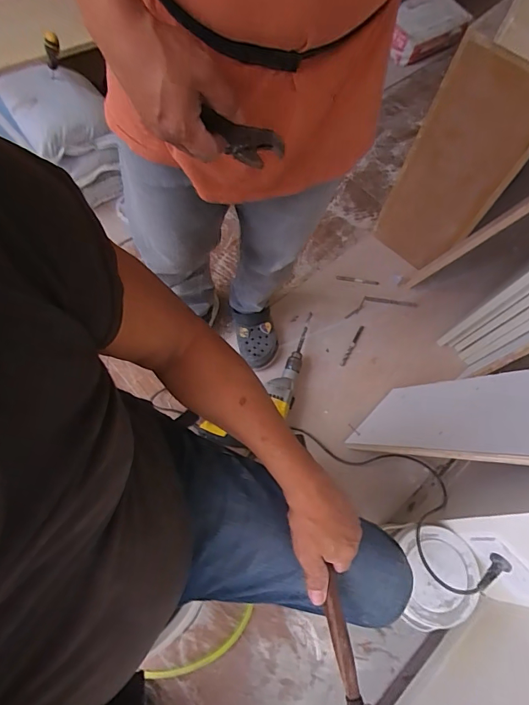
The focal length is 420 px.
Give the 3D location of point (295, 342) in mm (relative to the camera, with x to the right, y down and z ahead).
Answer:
(86, -26, 1148)

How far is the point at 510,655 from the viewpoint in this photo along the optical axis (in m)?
0.710

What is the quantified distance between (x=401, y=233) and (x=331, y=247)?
8.09 inches

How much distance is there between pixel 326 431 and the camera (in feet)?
3.455

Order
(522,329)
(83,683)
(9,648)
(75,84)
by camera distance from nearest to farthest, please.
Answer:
(9,648)
(83,683)
(522,329)
(75,84)

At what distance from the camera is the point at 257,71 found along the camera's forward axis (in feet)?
1.372

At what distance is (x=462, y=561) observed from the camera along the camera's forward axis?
2.590 ft

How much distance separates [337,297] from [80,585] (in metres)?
1.067

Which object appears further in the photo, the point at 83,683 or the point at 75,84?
the point at 75,84

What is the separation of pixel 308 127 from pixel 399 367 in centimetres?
82.2

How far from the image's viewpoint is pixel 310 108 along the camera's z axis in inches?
17.75

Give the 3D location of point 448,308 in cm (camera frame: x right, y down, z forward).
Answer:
(55.0, -13.2, 124.6)

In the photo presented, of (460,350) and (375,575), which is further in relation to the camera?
(460,350)

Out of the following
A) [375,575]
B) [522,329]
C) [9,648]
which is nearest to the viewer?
[9,648]

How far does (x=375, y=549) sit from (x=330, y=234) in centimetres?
98.7

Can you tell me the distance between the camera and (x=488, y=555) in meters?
0.737

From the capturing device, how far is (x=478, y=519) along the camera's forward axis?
703 millimetres

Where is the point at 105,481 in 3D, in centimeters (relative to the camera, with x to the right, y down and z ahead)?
(-11.2, 9.1, 29.6)

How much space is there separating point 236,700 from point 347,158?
100.4 cm

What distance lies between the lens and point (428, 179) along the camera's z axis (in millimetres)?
1085

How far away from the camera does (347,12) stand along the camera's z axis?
35.5 cm

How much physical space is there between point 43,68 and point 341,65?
1048 mm

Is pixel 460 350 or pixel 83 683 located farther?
pixel 460 350
